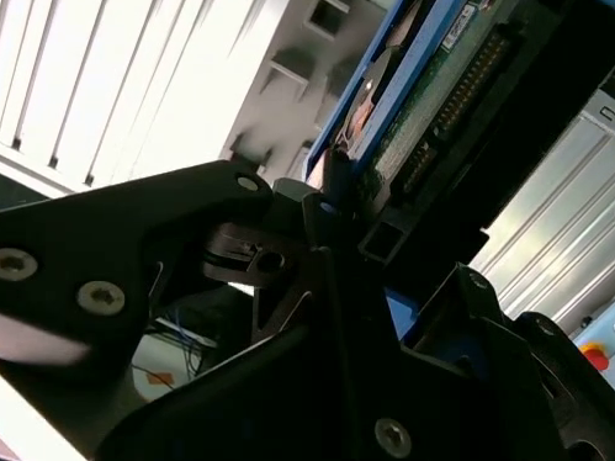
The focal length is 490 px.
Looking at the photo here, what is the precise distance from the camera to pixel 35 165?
541mm

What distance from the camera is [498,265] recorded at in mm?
552

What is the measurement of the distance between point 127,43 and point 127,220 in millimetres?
443

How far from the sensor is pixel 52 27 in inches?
18.52

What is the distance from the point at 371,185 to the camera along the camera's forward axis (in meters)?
0.137

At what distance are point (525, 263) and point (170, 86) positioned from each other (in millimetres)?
430

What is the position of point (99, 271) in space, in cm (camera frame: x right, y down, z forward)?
(-3.1, 0.6, 7.5)

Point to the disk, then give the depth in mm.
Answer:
(440, 69), 125 mm

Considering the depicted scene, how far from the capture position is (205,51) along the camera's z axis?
467 millimetres

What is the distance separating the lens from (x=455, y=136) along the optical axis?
114mm

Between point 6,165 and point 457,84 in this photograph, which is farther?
point 6,165

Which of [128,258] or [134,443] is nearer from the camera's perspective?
[134,443]

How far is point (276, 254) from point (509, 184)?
0.059 metres

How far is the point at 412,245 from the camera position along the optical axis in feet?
0.411

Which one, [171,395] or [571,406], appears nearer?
[171,395]

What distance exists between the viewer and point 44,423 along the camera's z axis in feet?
0.213

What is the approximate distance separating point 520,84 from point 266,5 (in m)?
0.386

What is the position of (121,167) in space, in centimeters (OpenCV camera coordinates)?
(-19.8, -6.8, 53.4)
